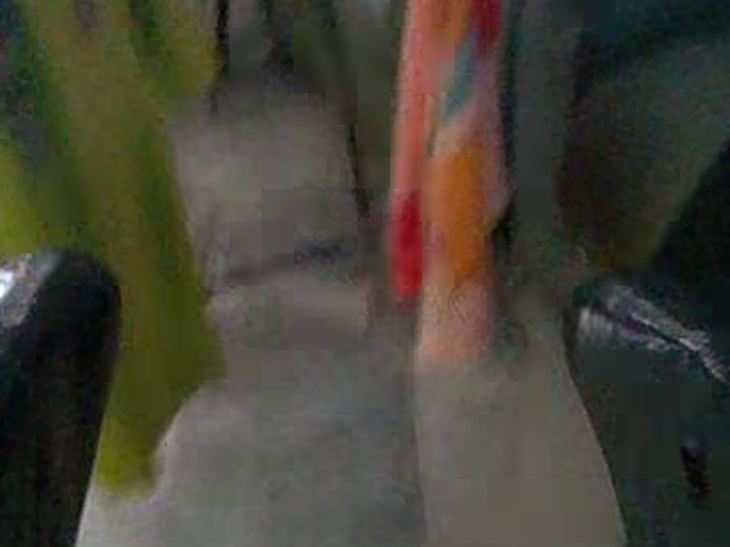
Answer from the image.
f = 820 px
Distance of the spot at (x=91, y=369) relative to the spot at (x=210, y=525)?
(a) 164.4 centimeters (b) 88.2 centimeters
(b) 88.2 centimeters
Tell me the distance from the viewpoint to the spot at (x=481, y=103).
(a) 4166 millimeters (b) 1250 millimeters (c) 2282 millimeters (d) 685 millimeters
(d) 685 millimeters
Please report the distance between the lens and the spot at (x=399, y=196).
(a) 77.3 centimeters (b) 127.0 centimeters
(a) 77.3 centimeters
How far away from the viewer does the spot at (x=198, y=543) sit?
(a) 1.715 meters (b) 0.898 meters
(b) 0.898 meters
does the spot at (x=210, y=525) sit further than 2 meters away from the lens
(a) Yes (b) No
(b) No
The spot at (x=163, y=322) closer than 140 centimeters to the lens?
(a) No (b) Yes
(b) Yes
